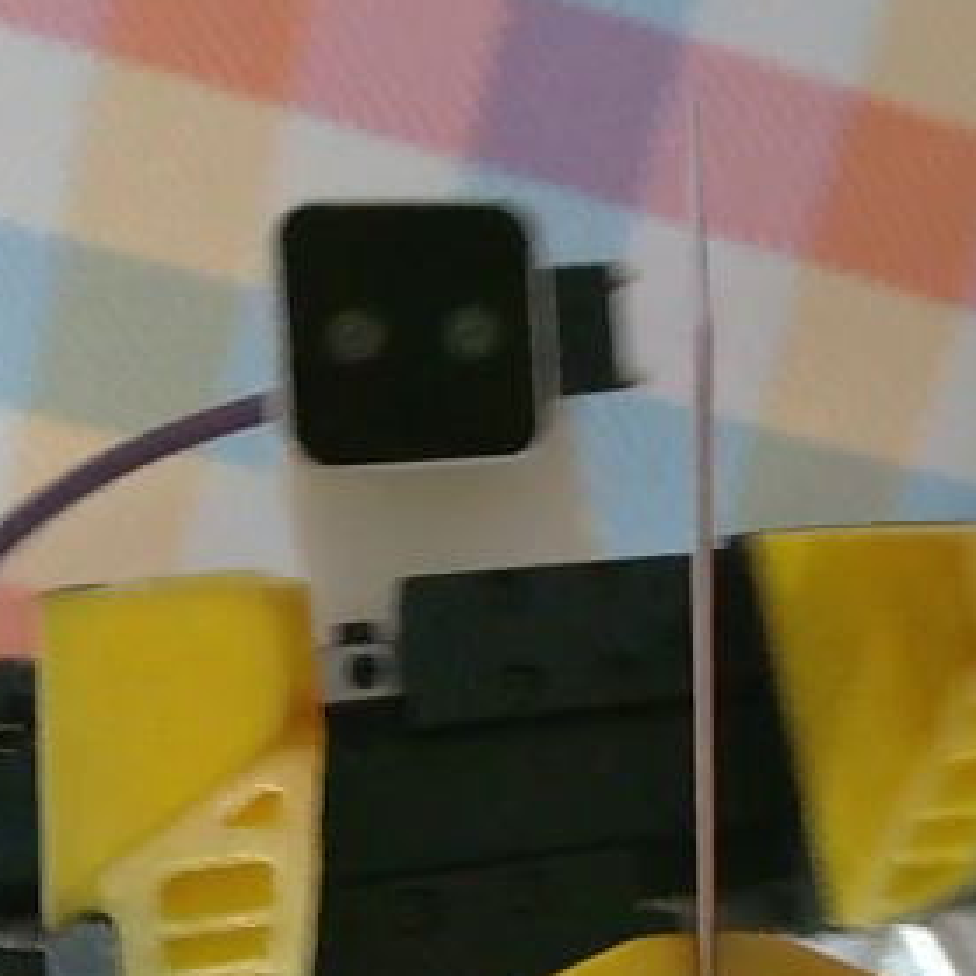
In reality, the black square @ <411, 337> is 3.9 cm wide.
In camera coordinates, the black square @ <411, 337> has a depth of 22.1 cm.
